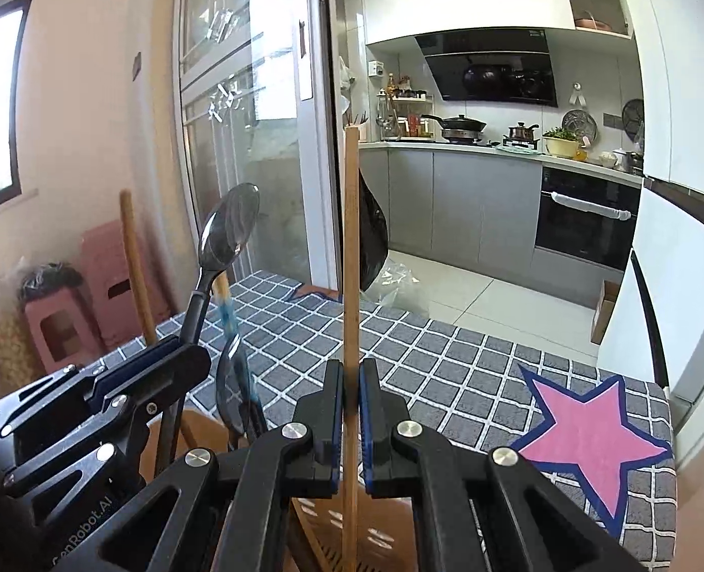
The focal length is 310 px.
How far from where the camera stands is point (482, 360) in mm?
361

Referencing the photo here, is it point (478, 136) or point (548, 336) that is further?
point (478, 136)

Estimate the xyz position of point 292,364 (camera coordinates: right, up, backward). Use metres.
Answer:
(-0.074, -0.098, -0.379)

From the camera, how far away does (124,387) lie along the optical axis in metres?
0.093

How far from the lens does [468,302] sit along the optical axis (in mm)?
1580

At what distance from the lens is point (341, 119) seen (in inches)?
17.75

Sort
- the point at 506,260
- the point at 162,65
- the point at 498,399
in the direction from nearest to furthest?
the point at 498,399
the point at 162,65
the point at 506,260

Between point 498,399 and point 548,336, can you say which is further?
point 548,336

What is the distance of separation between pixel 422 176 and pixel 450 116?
24.90 inches

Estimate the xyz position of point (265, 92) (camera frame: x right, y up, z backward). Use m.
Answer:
(-0.164, 0.372, -0.500)

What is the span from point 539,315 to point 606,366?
1.981ft

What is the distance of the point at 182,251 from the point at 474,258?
1.608 metres

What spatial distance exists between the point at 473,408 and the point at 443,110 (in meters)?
2.300

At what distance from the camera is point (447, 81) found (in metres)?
1.838

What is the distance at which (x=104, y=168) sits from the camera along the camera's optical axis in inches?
43.76

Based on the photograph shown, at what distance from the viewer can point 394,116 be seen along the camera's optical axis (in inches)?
82.64

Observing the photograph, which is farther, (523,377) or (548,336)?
(548,336)

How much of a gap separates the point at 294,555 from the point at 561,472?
0.800ft

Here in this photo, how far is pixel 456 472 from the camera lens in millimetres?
61

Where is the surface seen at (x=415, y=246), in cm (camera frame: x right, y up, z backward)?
(43.8, 27.6, -212.7)

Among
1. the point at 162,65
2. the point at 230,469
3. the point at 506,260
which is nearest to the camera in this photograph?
the point at 230,469

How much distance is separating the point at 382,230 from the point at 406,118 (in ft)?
5.245

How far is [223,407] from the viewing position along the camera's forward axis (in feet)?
0.414
